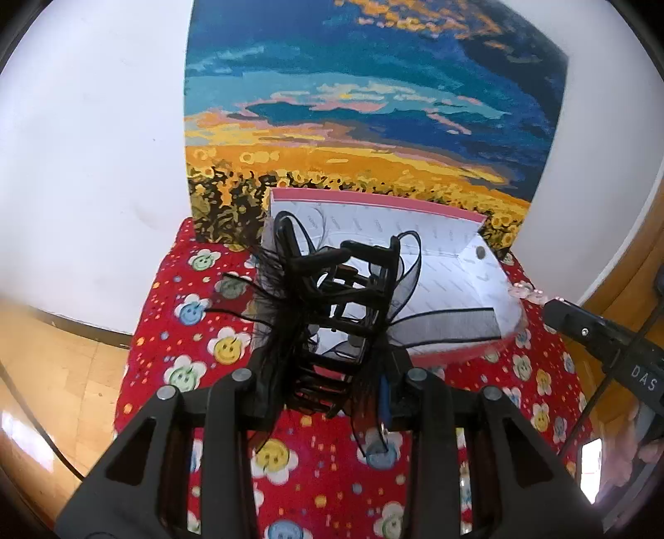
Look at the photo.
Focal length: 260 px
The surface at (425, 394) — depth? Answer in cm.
6.7 centimeters
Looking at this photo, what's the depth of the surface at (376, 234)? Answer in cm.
30.8 centimeters
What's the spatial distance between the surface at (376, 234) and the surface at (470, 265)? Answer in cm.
14.9 centimeters
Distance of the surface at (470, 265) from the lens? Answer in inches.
12.7 inches
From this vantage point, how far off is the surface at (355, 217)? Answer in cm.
28.4 centimeters
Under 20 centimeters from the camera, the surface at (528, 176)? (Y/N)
N
